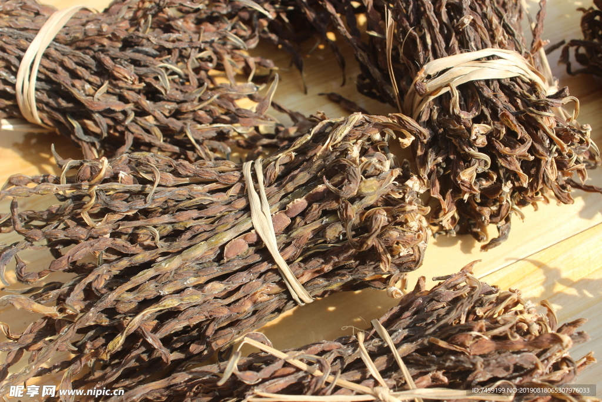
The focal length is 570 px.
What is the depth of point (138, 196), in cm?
22.2
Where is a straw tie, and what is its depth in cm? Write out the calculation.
Position in the image: (469, 73)
Endpoints: (410, 86), (530, 64)
Span in the image = √((530 - 410)² + (86 - 64)²) = 122 px
Physical span ≈ 5.0 cm
Depth = focal length × physical span / span in the image = 570 × 5.0 / 122 = 23.4 cm
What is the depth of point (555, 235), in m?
0.265
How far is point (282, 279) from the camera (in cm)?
21.7
